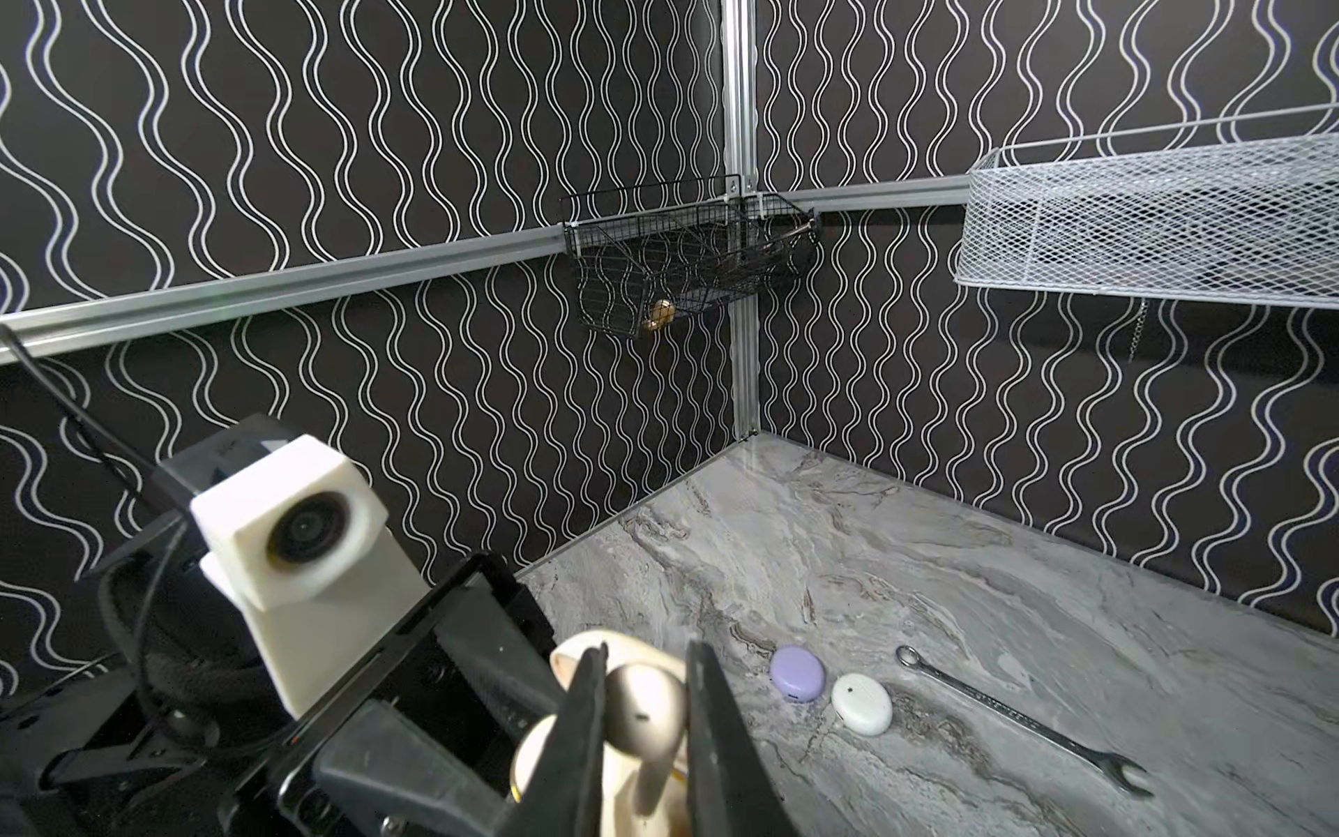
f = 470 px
- true width of the round lavender case @ (797, 669) (centimetres): 4.9
